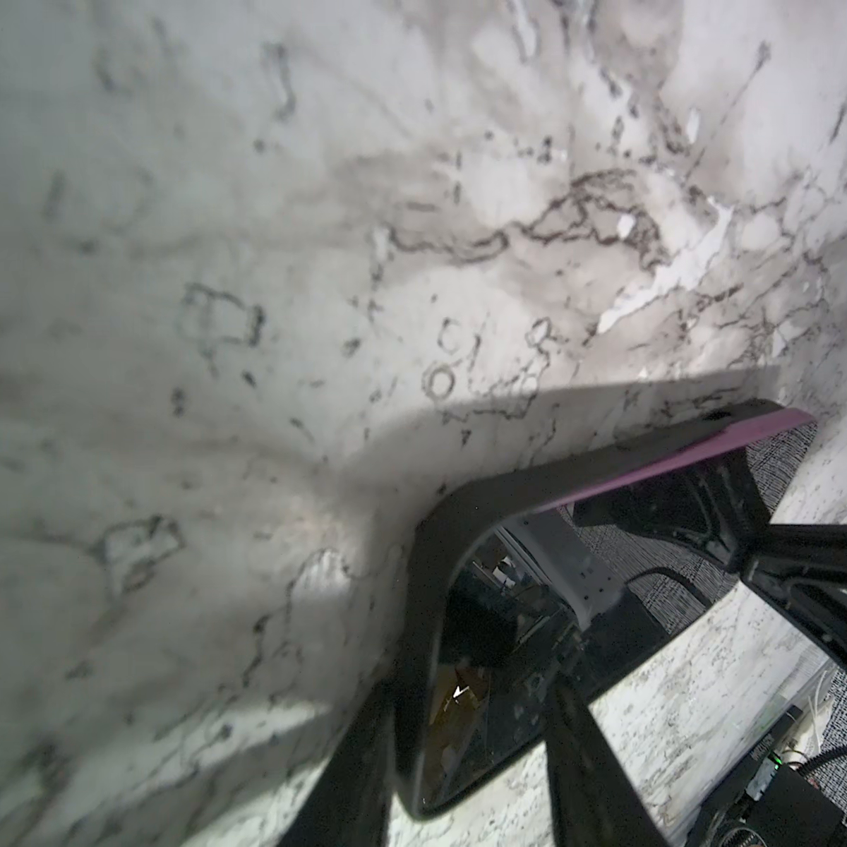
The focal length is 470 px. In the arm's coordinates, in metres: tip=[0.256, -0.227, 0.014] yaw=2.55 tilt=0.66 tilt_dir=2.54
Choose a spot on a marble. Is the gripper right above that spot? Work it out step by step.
Marble: pixel (211, 274)
Spot straight below the gripper: (460, 706)
Error right in the picture ≈ -0.025 m
Error up in the picture ≈ 0.078 m
Picture right, in the arm's axes = (cos(yaw), sin(yaw)) = (cos(2.55), sin(2.55)) = (-0.830, 0.558)
Picture up, in the arm's axes = (-sin(yaw), cos(yaw)) = (-0.558, -0.830)
Move = error right × picture right + error up × picture up = -0.025 × (-0.830, 0.558) + 0.078 × (-0.558, -0.830) = (-0.023, -0.079) m
Goal = tip + move = (0.256, -0.227) + (-0.023, -0.079) = (0.233, -0.306) m
Distance to move = √((-0.023)² + (-0.079)²) = 0.082 m
Lined up (within 0.02 m)? 0.082 ≥ 0.02, so no
